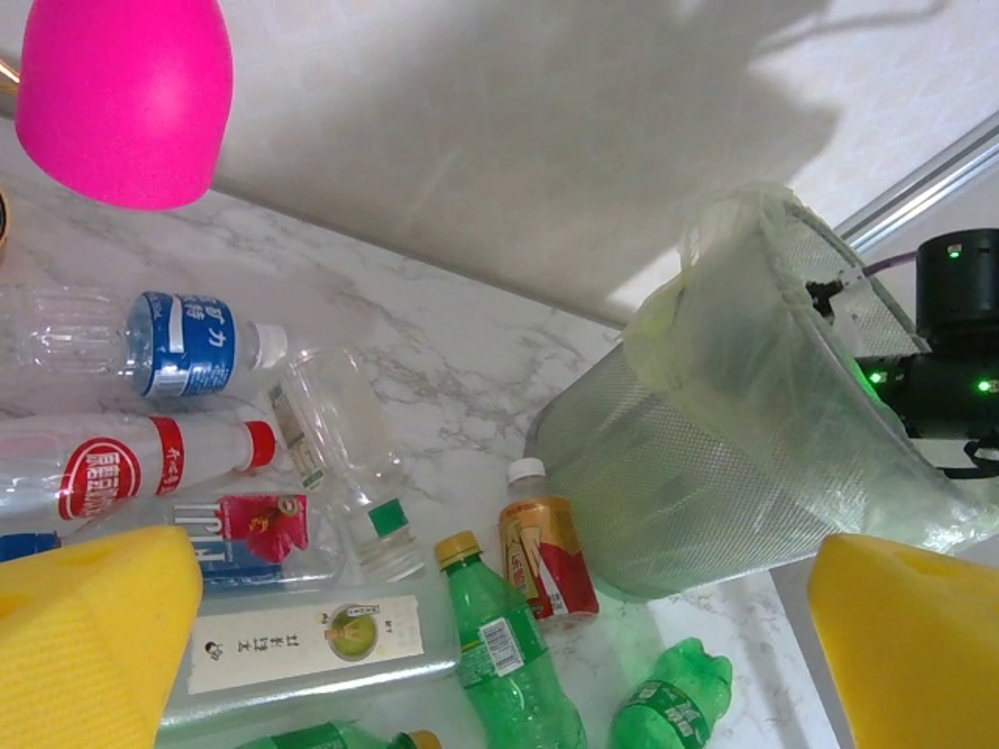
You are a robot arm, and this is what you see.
Along the image's vertical axis, the green bottle located at (500,656) is displaced from the bin located at (734,453) in this direction: down.
The bin located at (734,453) sits, compared with the green bottle located at (500,656), to the right in the photo.
